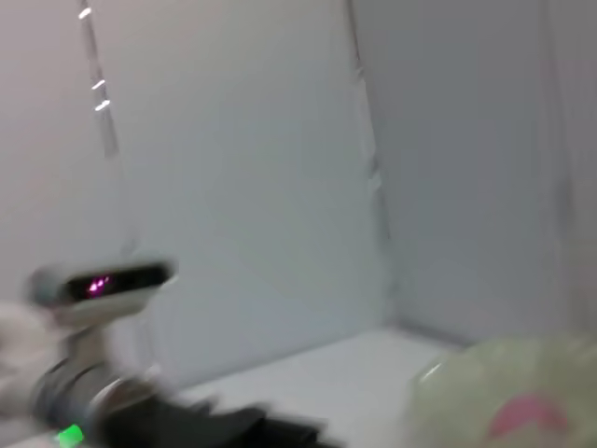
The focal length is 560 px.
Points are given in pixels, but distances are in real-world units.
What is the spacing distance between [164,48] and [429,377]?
1.904 ft

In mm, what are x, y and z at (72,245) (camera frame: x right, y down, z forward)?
(-324, 28, 792)

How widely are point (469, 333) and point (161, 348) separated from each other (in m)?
0.442

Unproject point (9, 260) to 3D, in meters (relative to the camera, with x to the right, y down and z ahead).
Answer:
(-0.395, 0.047, 0.765)

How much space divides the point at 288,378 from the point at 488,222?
0.345m

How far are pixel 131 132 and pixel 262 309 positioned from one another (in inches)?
13.00

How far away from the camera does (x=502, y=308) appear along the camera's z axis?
70.3cm

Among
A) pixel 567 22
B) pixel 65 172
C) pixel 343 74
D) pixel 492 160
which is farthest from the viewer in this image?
pixel 343 74

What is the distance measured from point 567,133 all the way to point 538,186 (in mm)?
68

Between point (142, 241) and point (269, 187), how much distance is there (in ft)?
0.680

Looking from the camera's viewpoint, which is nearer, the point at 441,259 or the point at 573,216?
the point at 573,216

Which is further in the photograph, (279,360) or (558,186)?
(279,360)

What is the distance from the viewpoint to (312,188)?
2.981ft

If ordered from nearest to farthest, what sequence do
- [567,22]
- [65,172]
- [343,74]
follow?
[567,22] → [65,172] → [343,74]

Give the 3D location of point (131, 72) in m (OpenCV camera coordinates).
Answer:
(-0.245, -0.217, 0.806)

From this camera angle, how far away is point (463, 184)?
732 mm

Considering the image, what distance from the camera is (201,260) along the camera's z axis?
0.854m

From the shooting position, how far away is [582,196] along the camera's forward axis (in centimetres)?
56.0

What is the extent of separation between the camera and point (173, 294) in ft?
2.763

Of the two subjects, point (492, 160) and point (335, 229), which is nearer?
point (492, 160)

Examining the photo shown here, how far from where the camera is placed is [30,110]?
0.764 m

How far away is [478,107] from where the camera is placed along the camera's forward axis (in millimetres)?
678

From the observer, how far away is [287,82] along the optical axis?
88.5 cm
